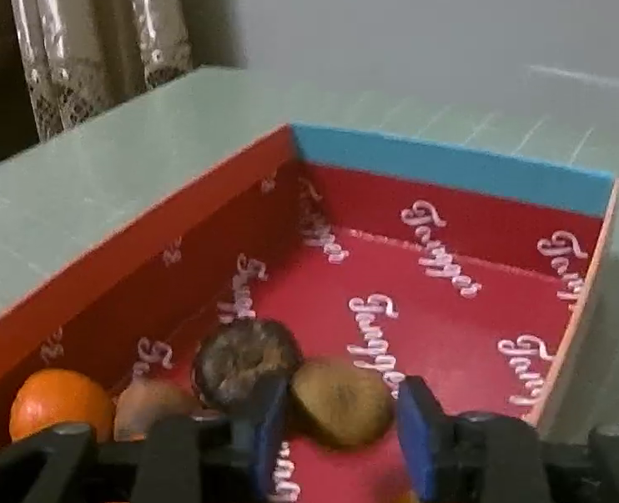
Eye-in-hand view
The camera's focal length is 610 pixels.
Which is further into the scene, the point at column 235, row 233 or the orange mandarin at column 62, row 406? the point at column 235, row 233
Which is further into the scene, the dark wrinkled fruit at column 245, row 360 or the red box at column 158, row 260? the red box
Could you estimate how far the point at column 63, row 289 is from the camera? 21.7 centimetres
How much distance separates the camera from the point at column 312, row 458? 20.4 centimetres
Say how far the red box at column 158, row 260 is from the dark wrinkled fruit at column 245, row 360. 6.8 centimetres
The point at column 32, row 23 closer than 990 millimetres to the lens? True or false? true
